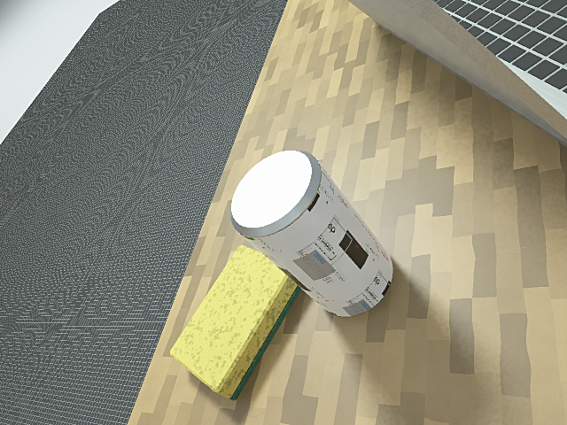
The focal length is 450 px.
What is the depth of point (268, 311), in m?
0.35
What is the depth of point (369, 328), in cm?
31.9
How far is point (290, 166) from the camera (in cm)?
27.3
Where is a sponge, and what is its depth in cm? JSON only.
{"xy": [236, 322], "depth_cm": 35.8}
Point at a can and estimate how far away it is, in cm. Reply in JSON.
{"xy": [312, 233], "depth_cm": 26.0}
